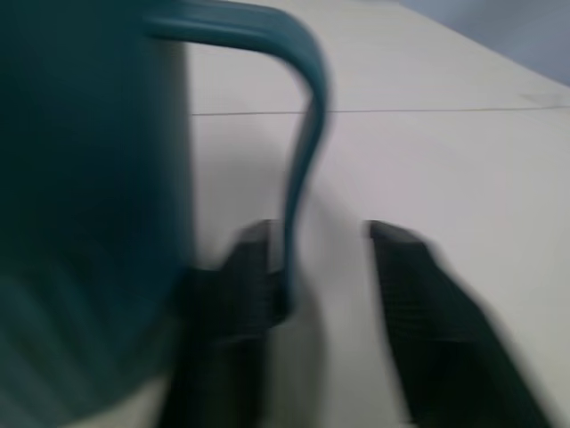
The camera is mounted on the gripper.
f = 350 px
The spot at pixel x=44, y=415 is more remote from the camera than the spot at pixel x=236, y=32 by 2 cm.
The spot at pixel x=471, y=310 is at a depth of 6 cm.
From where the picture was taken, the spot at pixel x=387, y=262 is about 8 cm away.
